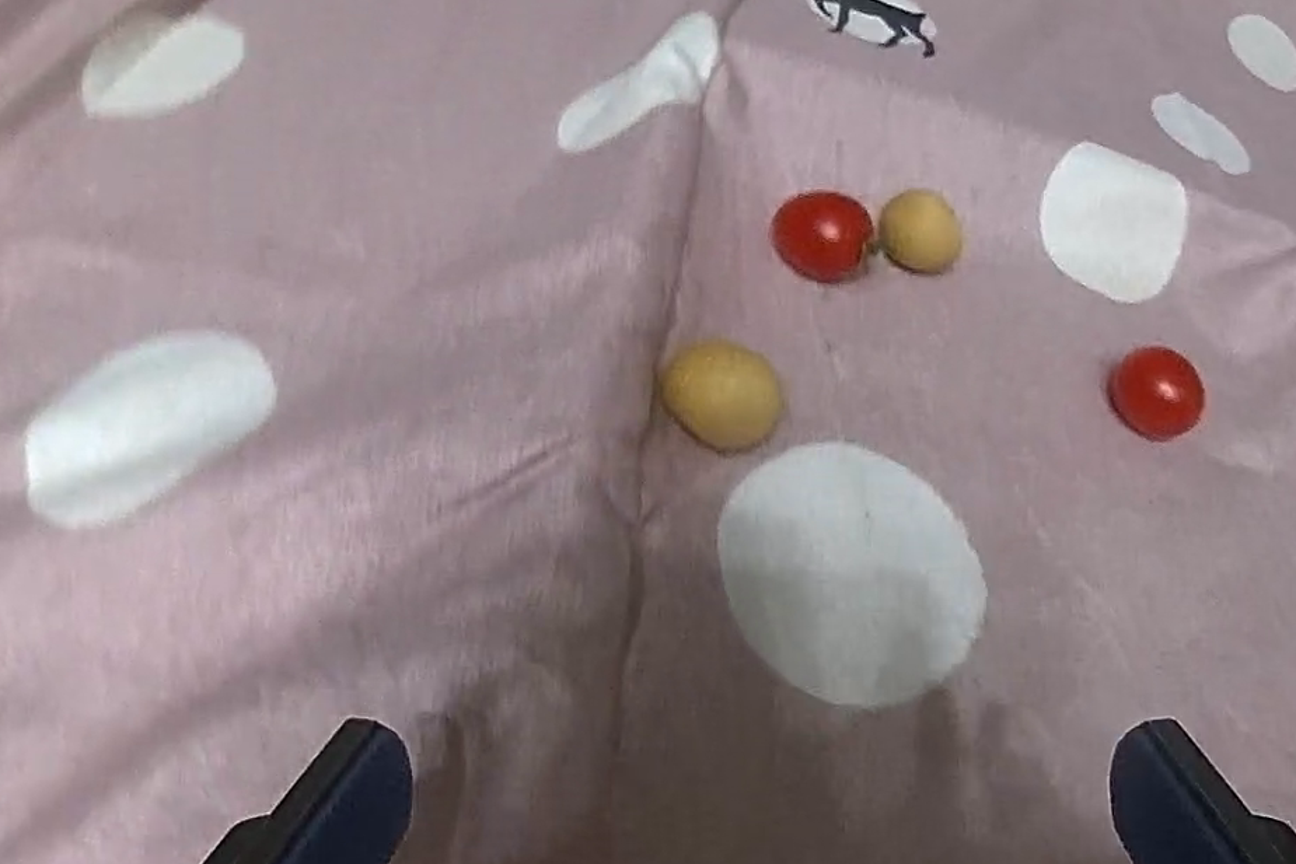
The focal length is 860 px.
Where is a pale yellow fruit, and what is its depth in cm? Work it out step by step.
Pixel: (720, 389)
Opposite edges: (680, 350), (769, 438)
Size in the image = √((769 - 680)² + (438 - 350)²) = 125 px
True size ≈ 3.0 cm
Depth = focal length × true size / size in the image = 860 × 3.0 / 125 = 20.6 cm
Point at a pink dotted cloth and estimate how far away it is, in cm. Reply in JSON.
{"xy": [199, 384], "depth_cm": 18.1}
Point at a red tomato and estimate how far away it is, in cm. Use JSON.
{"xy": [1157, 396], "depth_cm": 24.6}
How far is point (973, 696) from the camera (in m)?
0.192
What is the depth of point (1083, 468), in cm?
24.3
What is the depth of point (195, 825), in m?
0.120
